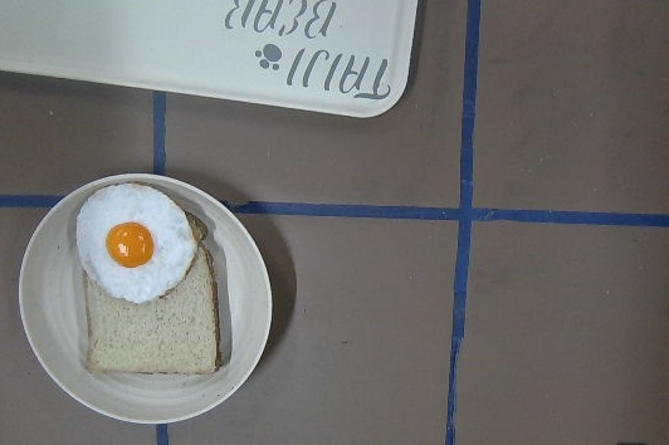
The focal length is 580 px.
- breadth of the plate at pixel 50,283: 199 mm
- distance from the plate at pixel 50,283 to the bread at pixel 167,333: 103 mm
